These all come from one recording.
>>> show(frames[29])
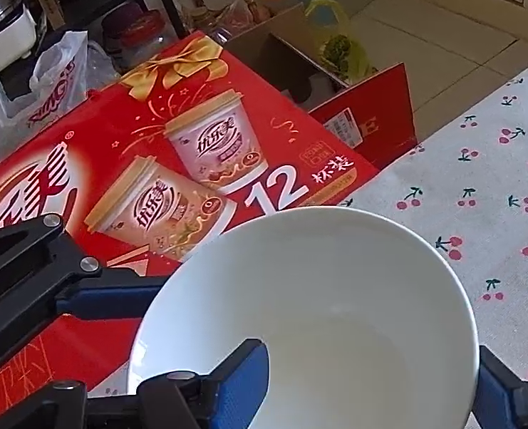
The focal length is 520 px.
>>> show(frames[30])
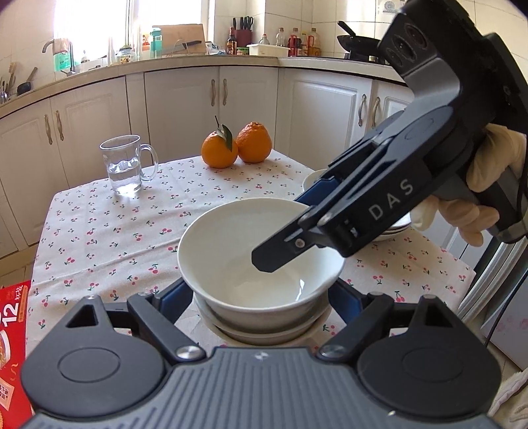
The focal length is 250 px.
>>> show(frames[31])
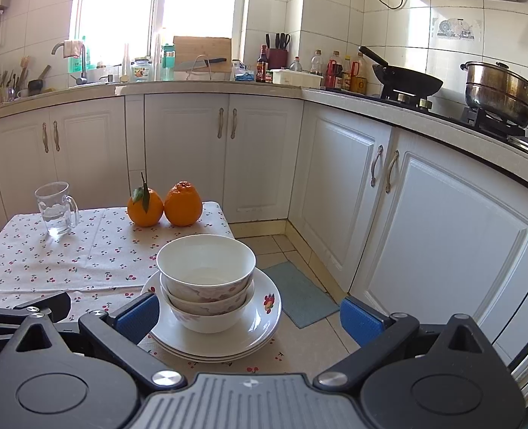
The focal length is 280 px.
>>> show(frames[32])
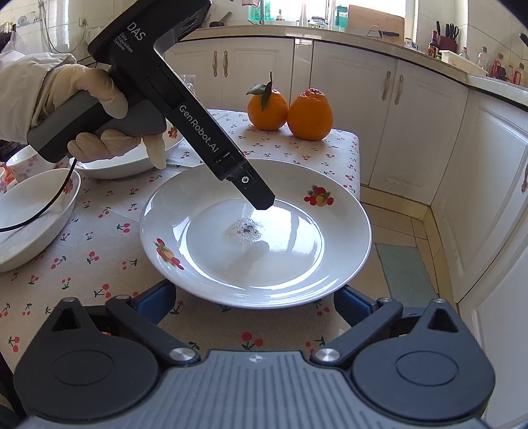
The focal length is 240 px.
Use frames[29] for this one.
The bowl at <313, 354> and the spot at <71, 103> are 37.7 in apart.
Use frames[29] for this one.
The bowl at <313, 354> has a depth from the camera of 6.4 in.
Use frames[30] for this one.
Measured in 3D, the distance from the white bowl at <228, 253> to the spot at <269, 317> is 3.1 in.
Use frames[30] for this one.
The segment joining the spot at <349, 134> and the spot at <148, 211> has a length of 37.4 in.
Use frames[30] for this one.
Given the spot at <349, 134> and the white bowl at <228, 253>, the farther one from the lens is the spot at <349, 134>.
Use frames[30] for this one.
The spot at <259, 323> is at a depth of 4.7 in.
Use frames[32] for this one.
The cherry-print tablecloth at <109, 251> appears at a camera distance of 7.4 in.
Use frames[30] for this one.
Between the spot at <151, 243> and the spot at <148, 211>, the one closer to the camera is the spot at <151, 243>.
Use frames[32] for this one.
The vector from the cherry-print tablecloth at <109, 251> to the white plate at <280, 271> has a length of 5.8 in.
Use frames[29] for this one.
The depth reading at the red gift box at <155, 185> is 16.7 in.
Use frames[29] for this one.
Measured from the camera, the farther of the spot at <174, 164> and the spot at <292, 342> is the spot at <174, 164>.
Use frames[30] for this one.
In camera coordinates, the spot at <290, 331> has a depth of 5.0 in.
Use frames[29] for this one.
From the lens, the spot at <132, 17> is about 52.7 in away.
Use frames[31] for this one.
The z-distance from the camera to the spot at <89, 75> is 50.1 in.
